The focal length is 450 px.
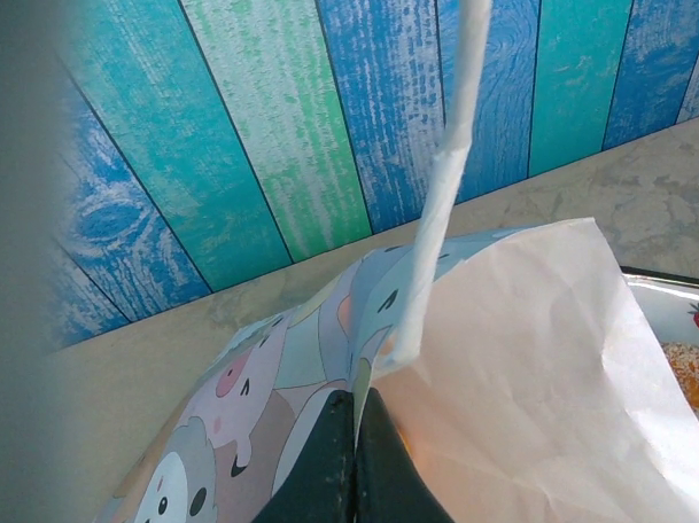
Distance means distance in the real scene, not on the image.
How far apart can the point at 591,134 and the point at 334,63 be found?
0.31m

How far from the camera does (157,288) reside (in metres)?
0.47

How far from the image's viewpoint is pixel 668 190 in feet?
1.43

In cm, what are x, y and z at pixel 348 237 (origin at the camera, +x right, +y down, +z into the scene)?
(-0.1, -2.6, 49.8)

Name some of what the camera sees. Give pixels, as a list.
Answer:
- white loop handle (441, 188)
- paper bag (533, 372)

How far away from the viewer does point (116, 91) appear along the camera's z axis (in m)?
0.34

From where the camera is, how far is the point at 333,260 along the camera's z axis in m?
0.47

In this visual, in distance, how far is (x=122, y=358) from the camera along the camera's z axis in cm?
44.2

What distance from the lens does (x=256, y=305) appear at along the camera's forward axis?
450mm

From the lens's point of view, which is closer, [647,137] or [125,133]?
[125,133]

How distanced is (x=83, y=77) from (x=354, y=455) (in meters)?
0.36

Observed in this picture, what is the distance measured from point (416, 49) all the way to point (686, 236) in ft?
0.97

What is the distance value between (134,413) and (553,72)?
0.51 m

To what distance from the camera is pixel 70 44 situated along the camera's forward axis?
31.1cm

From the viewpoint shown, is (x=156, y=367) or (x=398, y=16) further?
(x=156, y=367)

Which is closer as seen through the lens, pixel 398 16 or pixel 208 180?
pixel 398 16

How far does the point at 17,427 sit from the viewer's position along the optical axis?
16.29 inches

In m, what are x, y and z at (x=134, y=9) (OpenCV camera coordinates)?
(-0.150, -0.176, 0.308)
